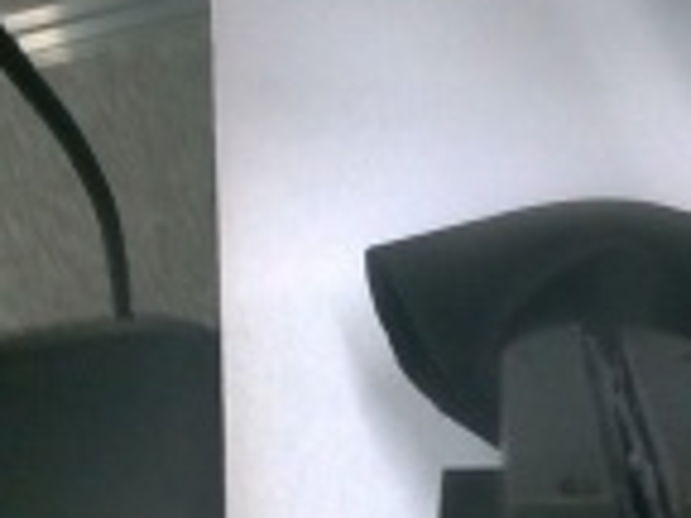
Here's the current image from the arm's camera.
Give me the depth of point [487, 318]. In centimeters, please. Roughly 12.9cm.
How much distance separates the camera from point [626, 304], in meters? Roughly 0.128m.
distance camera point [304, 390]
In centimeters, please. Roughly 13.9cm.
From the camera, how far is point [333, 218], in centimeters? Roughly 15.7cm.
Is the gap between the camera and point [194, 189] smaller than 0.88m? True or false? False.
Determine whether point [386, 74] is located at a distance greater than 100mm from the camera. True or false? True.
